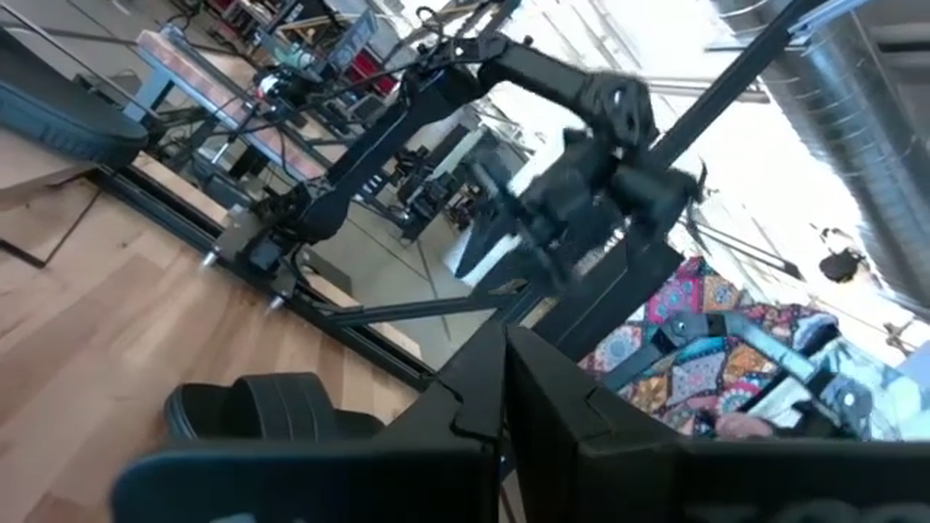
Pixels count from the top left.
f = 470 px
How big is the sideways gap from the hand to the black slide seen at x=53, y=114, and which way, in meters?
left: 0.283 meters
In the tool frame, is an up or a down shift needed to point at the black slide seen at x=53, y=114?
up
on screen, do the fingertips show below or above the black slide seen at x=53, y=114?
below
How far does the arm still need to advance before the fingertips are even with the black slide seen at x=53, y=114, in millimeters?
~223 millimeters
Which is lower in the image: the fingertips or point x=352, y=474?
point x=352, y=474
